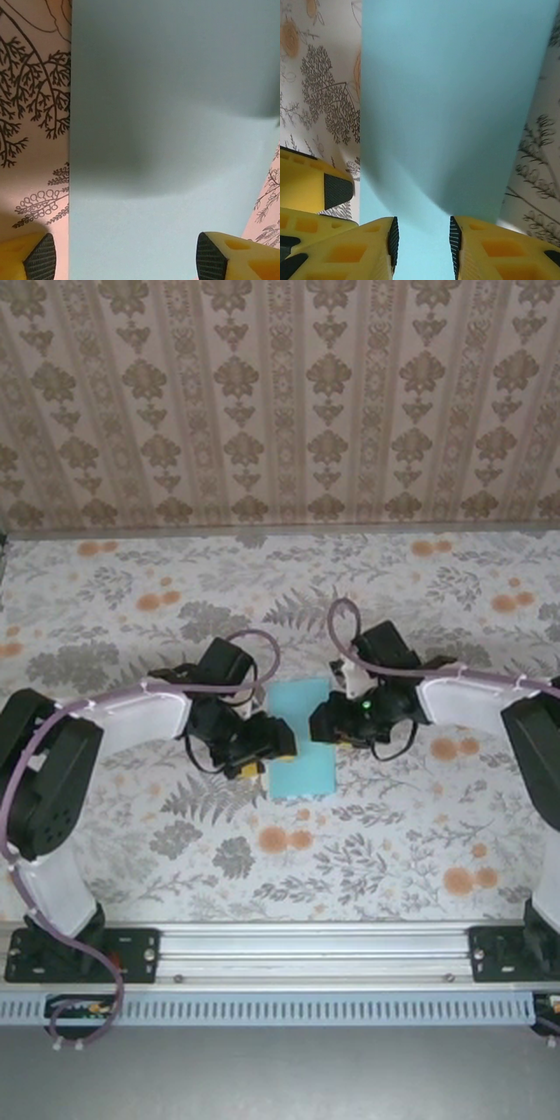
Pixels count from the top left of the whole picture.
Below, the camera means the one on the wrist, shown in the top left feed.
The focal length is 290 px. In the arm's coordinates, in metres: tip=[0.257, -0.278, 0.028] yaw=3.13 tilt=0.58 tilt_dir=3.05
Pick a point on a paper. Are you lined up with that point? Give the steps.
Paper: at (168, 111)
Spot straight below the gripper: (104, 220)
Offset right in the picture: about 0.027 m
Offset up in the picture: about 0.037 m
Picture right, in the arm's axes = (cos(yaw), sin(yaw)) = (cos(3.13), sin(3.13)) = (-1.000, 0.012)
Picture up, in the arm's axes = (-sin(yaw), cos(yaw)) = (-0.012, -1.000)
Move = offset right * picture right + offset up * picture up = 0.027 * (-1.000, 0.012) + 0.037 * (-0.012, -1.000) = (-0.027, -0.037) m
Target = tip + move = (0.257, -0.278) + (-0.027, -0.037) = (0.230, -0.315) m
Distance to move = sqrt((-0.027)^2 + (-0.037)^2) = 0.046 m
Lined up (within 0.02 m)? 0.046 >= 0.02, so no
